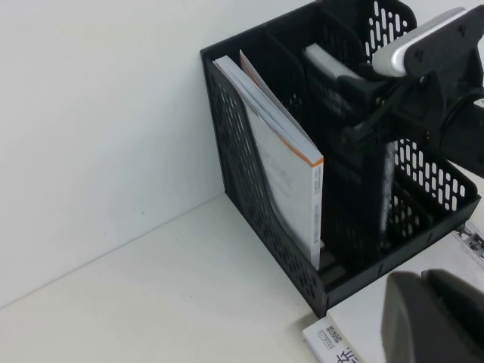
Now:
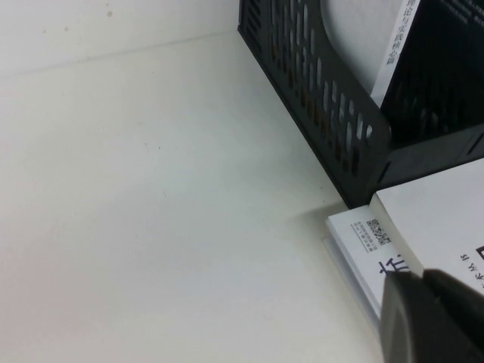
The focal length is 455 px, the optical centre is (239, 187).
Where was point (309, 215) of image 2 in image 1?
[292, 326]
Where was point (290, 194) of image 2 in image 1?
[279, 312]
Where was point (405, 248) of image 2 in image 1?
[349, 344]
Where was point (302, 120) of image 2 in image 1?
[278, 258]
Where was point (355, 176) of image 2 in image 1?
[314, 300]
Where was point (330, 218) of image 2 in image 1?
[303, 331]
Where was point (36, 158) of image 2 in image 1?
[115, 318]
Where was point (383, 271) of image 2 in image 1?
[339, 360]
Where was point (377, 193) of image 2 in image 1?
[328, 311]
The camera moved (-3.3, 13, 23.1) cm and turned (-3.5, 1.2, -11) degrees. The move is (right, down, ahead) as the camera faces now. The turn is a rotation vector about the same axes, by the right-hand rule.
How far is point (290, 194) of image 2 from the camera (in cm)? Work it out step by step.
Same point in image 1: (279, 312)
Lens distortion: small
With the camera's turn undone = (279, 312) rotated by (3.5, -1.2, 11) degrees = (247, 287)
Disparity in y = 287 - 194 = 93 px
Pixels from centre = 287 - 187 = 100 px
Depth = (focal length · move down - pixels from centre · move ahead) / disparity = (455 · 13 - 100 · 23.1) / 93 = (5915 - 2310) / 93 = 3605 / 93 = 38.8 cm
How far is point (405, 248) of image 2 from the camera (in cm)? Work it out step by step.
Same point in image 1: (349, 344)
Lens distortion: small
With the camera's turn undone = (349, 344) rotated by (3.5, -1.2, 11) degrees = (308, 330)
Disparity in x = 308 - 405 = -97 px
Pixels from centre = 308 - 239 = 69 px
Depth = (focal length · move right - pixels from centre · move ahead) / disparity = (455 · (-3.3) - 69 · 23.1) / (-97) = (-1501.5 - 1593.9) / (-97) = -3095.4 / (-97) = 31.9 cm
